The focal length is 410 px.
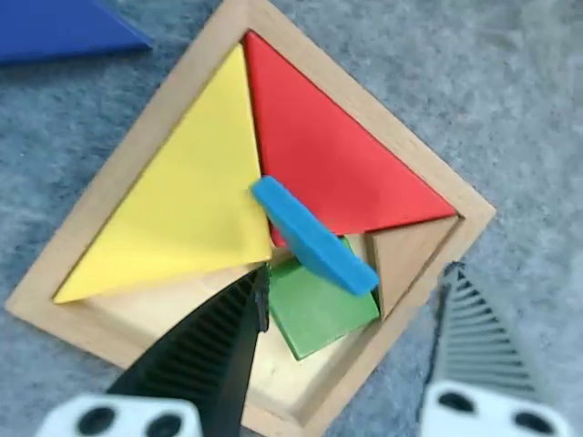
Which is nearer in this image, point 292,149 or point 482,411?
point 482,411

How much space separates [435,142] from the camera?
156 millimetres

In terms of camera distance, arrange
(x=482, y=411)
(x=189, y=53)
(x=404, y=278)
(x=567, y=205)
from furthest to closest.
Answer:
(x=567, y=205) > (x=404, y=278) > (x=189, y=53) > (x=482, y=411)

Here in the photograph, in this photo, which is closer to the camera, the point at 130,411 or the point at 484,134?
the point at 130,411

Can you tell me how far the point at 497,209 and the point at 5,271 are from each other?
0.182 metres

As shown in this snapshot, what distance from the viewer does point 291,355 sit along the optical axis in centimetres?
16.2

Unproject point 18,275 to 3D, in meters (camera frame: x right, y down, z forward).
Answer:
(-0.088, 0.018, 0.133)

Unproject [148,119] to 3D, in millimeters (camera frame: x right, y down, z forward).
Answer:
(-43, -29, 122)

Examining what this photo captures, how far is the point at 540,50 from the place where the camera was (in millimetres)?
158

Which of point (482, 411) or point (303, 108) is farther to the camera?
point (303, 108)

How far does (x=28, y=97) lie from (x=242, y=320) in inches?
3.59

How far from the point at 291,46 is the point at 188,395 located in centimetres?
10.0

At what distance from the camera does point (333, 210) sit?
14.2 centimetres

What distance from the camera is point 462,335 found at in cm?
9.1

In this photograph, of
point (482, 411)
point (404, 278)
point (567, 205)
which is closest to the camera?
point (482, 411)

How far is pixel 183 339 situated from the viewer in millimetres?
95

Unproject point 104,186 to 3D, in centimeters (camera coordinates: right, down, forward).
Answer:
(-5.6, -1.0, 12.3)

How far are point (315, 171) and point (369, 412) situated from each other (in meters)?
0.110

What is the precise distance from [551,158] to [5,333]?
21.4cm

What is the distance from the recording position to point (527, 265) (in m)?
0.179

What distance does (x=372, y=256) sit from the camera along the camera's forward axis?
15.3 cm

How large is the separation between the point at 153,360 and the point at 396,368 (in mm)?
120

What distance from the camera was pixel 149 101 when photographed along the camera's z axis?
12.1 cm
